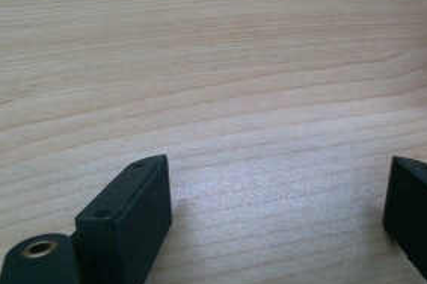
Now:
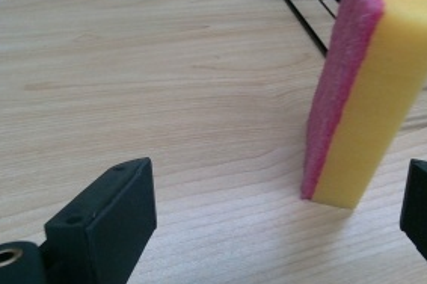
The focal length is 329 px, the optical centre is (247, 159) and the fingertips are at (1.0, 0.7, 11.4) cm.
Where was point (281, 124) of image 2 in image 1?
[411, 19]
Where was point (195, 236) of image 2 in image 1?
[300, 163]
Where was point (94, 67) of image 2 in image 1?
out of view
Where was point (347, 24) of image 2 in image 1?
out of view
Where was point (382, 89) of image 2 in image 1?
out of view
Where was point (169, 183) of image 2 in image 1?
[260, 89]
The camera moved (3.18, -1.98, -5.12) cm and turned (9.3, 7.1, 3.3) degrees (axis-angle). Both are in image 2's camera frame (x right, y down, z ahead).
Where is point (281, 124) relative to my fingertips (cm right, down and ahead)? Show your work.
Match in image 1: (411, 19)
Lens distortion: small
Without the rotation = (411, 19) rotated by (-9.3, -7.1, -3.3) degrees = (350, 77)
Disparity in x = 350 − 281 = 69 px
Pixels from centre = 350 − 247 = 103 px
Depth = (focal length × move right − pixels from centre × move ahead) / disparity = (329 × 3.18 − 103 × (-5.12)) / 69 = (1046.22 − (-527.36)) / 69 = 1573.58 / 69 = 22.8 cm
Right of the camera = (x − centre x) × depth / focal length = (281 − 247) × 22.8 / 329 = 2.4 cm
Down from the camera = (y − centre y) × depth / focal length = (124 − 159) × 22.8 / 329 = -2.4 cm
Offset = (right, down, depth) − fingertips = (2.4, -2.4, 22.8) − (1.0, 0.7, 11.4) = (1.4, -3.1, 11.4) cm
Between the fingers? no
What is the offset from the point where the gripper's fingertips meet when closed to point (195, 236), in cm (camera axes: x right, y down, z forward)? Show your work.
Match in image 1: (300, 163)
Lens distortion: small
Without the rotation = (300, 163) rotated by (-9.3, -7.1, -3.3) degrees = (261, 215)
Disparity in x = 261 − 195 = 66 px
Pixels from centre = 261 − 247 = 14 px
Depth = (focal length × move right − pixels from centre × move ahead) / disparity = (329 × 3.18 − 14 × (-5.12)) / 66 = (1046.22 − (-71.68)) / 66 = 1117.9 / 66 = 16.9 cm
Right of the camera = (x − centre x) × depth / focal length = (195 − 247) × 16.9 / 329 = -2.7 cm
Down from the camera = (y − centre y) × depth / focal length = (236 − 159) × 16.9 / 329 = 4.0 cm
Offset = (right, down, depth) − fingertips = (-2.7, 4.0, 16.9) − (1.0, 0.7, 11.4) = (-3.7, 3.3, 5.5) cm
Between the fingers? no
